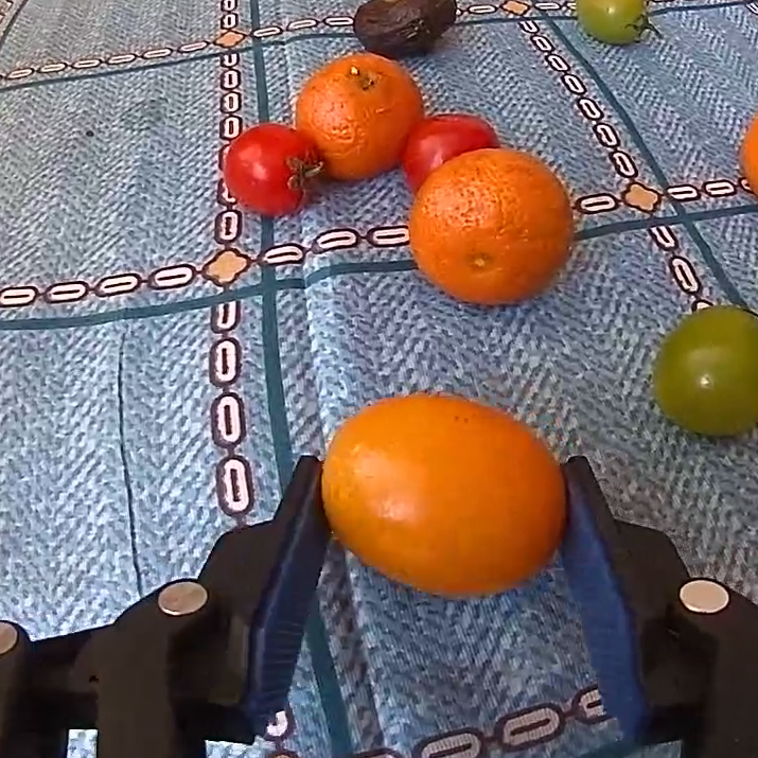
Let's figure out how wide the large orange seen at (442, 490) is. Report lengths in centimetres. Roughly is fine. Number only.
4
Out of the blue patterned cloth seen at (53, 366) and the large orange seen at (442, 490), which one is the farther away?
blue patterned cloth
